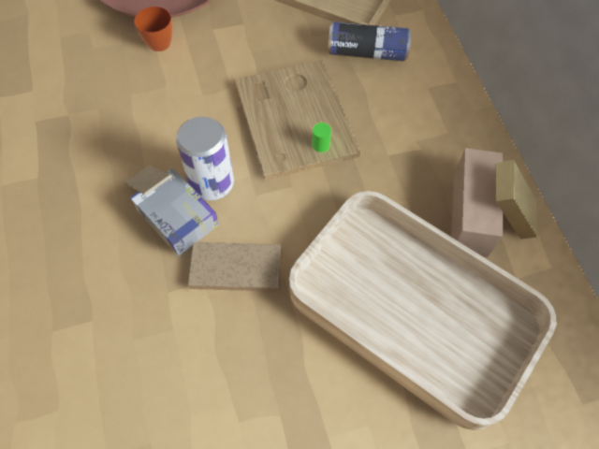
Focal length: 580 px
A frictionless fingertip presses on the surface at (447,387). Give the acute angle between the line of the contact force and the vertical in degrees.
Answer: 0
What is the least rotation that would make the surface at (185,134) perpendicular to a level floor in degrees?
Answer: 90
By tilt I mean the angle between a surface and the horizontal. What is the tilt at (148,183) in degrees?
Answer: 38
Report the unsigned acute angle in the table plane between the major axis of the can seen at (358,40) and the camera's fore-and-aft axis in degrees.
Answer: 84
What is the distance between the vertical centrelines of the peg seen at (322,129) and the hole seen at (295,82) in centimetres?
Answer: 13.0
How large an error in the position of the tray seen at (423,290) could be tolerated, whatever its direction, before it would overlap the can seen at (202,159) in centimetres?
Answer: 15.8
